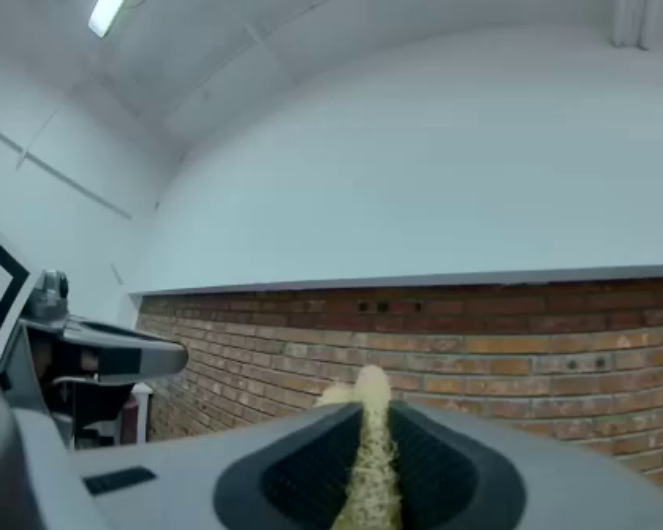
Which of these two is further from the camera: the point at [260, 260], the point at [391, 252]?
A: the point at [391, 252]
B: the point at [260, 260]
B
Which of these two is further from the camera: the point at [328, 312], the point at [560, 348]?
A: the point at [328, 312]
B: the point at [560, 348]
A
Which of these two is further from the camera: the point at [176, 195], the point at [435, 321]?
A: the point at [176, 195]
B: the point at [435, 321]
A
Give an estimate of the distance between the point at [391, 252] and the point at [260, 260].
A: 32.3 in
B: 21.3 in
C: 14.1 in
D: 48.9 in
B
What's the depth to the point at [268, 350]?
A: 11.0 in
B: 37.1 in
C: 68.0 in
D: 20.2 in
B
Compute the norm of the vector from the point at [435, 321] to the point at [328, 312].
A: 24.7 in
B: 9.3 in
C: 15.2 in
C
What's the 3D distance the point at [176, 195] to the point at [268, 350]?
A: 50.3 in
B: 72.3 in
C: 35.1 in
B
